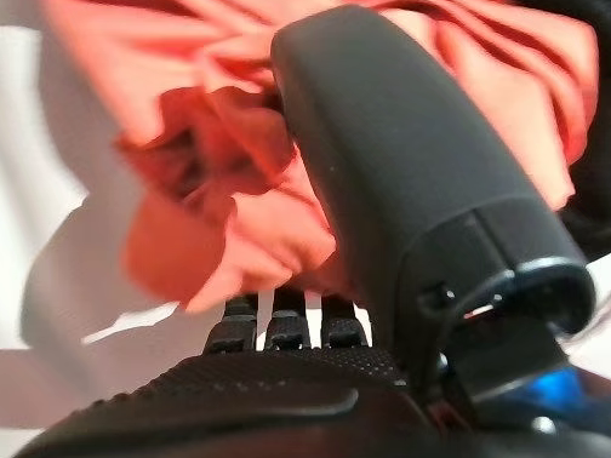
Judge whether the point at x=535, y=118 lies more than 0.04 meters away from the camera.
yes
